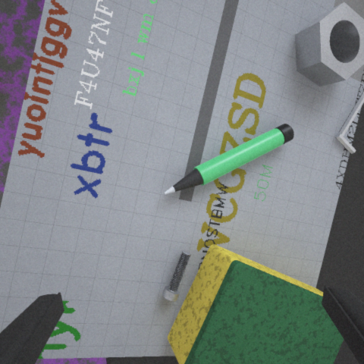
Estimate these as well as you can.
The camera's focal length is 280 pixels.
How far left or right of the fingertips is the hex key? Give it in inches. 4.6 inches right
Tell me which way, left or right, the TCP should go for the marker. Right
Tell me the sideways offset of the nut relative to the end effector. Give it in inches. 4.0 inches right
